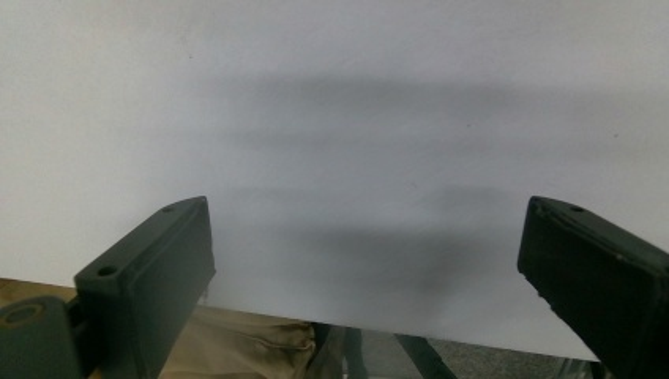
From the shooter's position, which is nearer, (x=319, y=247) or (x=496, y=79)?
(x=496, y=79)

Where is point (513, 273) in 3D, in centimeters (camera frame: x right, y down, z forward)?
(7.5, 3.5, 14.2)

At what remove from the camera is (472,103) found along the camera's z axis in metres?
0.115

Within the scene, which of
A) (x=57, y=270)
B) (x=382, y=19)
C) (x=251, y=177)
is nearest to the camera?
(x=382, y=19)

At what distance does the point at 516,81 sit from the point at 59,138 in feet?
0.528

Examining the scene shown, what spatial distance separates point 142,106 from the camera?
0.386 ft

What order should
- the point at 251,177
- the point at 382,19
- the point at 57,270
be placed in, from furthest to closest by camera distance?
the point at 57,270 > the point at 251,177 > the point at 382,19

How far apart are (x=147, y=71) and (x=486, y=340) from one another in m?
0.178

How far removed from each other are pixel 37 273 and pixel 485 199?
0.626 ft

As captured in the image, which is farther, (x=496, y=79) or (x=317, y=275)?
(x=317, y=275)

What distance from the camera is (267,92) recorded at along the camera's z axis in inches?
4.52

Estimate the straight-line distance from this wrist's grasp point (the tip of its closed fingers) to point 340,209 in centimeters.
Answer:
2.1

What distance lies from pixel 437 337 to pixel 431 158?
0.088 meters

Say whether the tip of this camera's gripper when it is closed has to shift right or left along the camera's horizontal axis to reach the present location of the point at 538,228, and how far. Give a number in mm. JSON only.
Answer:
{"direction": "right", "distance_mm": 43}

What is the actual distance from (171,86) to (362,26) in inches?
2.60

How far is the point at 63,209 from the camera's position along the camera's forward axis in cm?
13.5

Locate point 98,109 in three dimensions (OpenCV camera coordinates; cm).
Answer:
(-8.2, -2.8, 11.9)

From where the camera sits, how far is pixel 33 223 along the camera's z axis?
13.8 centimetres

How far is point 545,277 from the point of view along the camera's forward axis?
0.085m

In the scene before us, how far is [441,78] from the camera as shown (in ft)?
0.366

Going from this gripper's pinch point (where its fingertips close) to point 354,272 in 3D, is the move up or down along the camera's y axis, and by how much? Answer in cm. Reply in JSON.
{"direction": "down", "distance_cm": 2.6}

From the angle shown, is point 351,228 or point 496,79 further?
point 351,228

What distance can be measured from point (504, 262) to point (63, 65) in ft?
0.581

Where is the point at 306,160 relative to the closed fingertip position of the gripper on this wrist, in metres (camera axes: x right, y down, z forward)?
(-0.019, -0.019, 0.012)

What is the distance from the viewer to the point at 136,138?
4.82 inches

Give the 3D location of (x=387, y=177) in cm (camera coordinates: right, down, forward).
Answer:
(2.0, -0.5, 12.6)

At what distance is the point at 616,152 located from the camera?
120 millimetres
